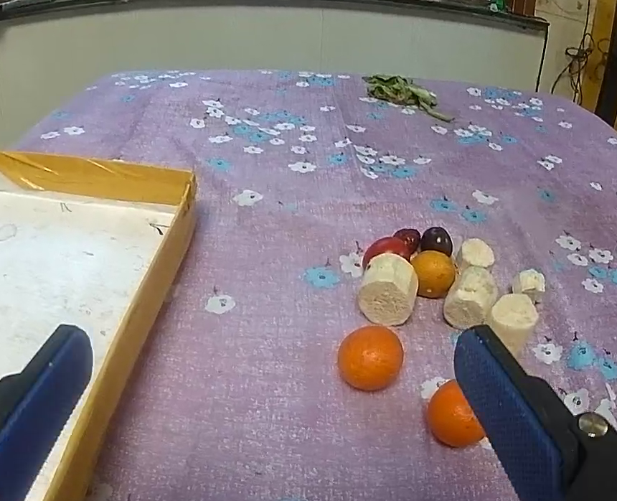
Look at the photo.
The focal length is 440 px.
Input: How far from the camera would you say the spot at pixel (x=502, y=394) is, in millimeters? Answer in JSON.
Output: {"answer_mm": 87}
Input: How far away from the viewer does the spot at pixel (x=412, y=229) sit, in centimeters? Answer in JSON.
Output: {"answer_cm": 32.6}
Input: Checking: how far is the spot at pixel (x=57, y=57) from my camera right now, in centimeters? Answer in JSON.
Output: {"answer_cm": 116.9}
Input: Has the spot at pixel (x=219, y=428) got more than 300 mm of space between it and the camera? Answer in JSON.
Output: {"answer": false}
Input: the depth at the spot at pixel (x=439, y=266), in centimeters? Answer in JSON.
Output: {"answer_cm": 27.4}
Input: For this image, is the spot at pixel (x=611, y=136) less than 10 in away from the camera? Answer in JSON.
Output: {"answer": false}
